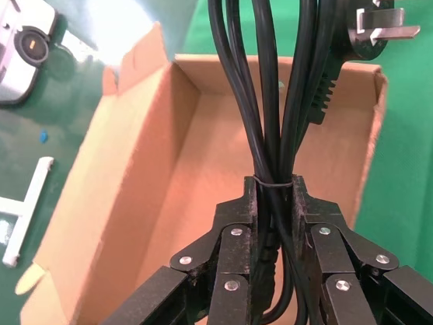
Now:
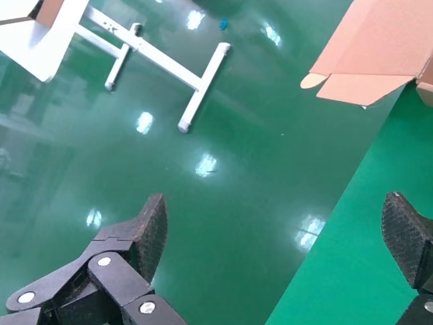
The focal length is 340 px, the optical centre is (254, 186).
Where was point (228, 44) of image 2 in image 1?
[50, 158]
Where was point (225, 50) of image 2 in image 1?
[48, 165]
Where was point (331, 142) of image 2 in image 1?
hidden
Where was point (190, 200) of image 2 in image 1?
out of view
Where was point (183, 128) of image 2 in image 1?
[10, 263]
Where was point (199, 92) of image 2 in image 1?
[23, 218]
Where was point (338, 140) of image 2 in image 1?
hidden
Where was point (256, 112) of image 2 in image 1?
hidden
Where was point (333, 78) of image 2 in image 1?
[45, 281]
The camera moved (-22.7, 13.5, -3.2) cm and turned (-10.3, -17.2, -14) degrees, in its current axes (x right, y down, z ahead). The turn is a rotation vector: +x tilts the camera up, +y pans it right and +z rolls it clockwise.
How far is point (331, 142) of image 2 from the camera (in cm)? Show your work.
Same point in image 1: hidden, so can't triangulate
Depth by eye ≈ 130.3 cm
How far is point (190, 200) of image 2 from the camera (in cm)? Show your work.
Same point in image 1: out of view, so can't triangulate
Depth by eye ≈ 163.5 cm
